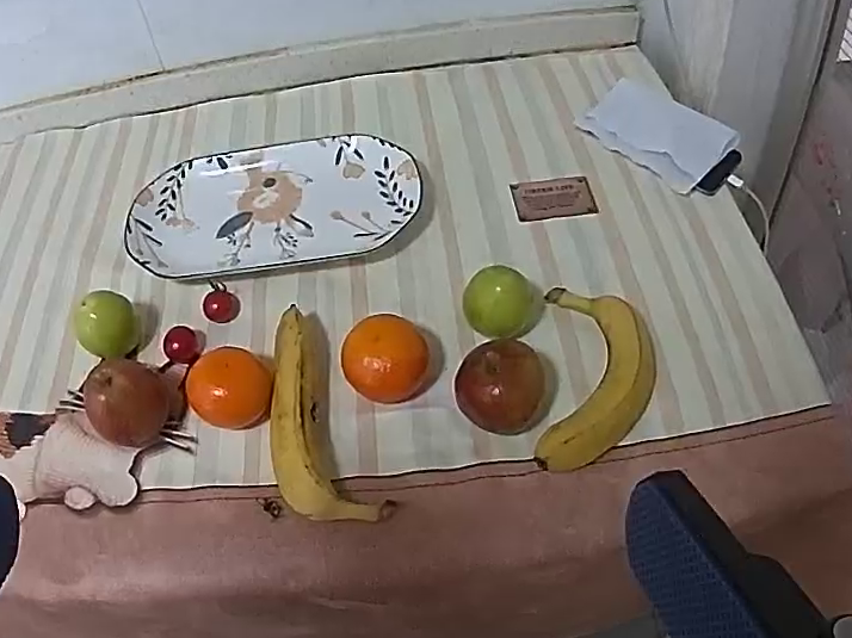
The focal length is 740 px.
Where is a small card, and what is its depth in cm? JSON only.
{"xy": [566, 194], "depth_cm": 65.5}
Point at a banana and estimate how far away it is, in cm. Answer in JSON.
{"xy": [573, 443], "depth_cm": 46.6}
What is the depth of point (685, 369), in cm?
51.6
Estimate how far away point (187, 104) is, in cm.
85.0
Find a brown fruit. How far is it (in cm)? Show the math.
Pixel: (500, 383)
Opposite edges: (454, 386), (547, 386)
Span in pixels = 547 - 454 = 93 px
Physical span ≈ 6.5 cm
Depth = focal length * physical span / span in pixels = 740 * 6.5 / 93 = 51.7 cm
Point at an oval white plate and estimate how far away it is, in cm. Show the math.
Pixel: (308, 200)
Opposite edges: (126, 229), (422, 184)
Span in pixels = sqrt((422 - 126)^2 + (229 - 184)^2) = 299 px
Physical span ≈ 28.2 cm
Depth = focal length * physical span / span in pixels = 740 * 28.2 / 299 = 69.8 cm
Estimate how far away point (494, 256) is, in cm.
62.2
